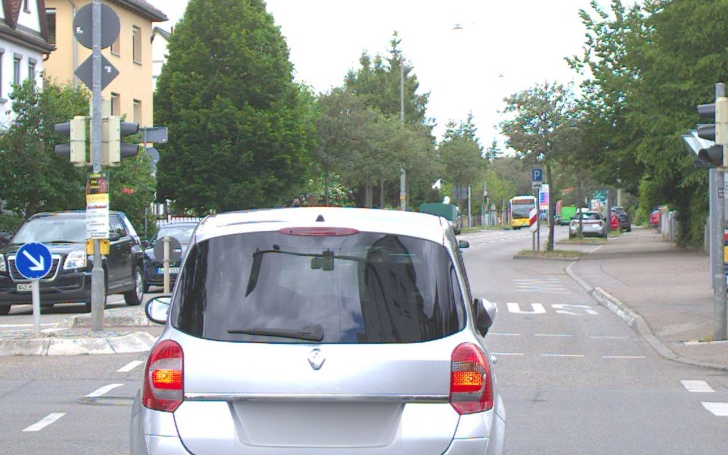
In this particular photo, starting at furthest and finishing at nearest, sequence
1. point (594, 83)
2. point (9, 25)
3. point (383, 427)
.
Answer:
point (594, 83) → point (9, 25) → point (383, 427)

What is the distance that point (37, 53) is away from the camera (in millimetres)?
68346

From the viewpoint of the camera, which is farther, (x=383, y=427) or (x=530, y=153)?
(x=530, y=153)

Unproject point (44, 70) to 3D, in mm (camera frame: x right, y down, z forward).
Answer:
(-9895, -4838, 69213)

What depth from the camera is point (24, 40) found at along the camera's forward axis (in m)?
66.3

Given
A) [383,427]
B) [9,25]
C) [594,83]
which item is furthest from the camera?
[594,83]

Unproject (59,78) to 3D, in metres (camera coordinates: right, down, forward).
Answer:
(-9.66, -4.70, 70.97)

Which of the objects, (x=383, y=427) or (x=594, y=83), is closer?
(x=383, y=427)

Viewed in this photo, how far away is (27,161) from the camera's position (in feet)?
209

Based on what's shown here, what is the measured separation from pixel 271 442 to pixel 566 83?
64.3 meters

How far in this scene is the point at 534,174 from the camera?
240 ft

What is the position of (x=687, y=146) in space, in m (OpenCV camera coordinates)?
(9.95, -2.48, 69.06)

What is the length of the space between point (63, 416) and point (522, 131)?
55908 mm

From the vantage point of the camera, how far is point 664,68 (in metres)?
72.4

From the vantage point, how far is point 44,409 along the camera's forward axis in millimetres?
18475

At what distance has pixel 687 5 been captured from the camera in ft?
252

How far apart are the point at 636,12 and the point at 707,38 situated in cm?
688

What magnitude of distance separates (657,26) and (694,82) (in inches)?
279

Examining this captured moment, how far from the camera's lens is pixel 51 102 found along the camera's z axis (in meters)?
63.5

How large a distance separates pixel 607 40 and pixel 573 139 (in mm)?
5236

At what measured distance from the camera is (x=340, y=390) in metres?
9.21

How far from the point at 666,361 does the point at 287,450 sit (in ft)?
57.5
